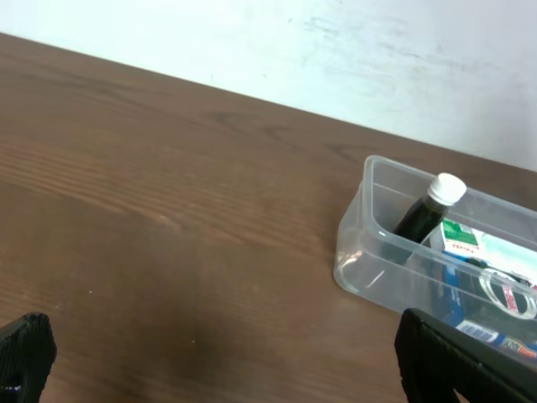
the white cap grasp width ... 0.030 metres
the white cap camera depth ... 0.359 metres
